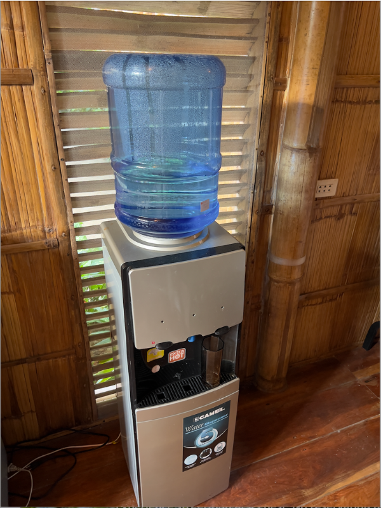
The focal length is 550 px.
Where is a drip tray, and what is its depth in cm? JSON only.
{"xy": [180, 390], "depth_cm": 141.7}
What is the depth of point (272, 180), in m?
1.689
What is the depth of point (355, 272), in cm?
199.9
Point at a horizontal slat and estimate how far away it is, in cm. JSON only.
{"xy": [145, 22], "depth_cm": 136.4}
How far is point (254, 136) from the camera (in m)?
1.584
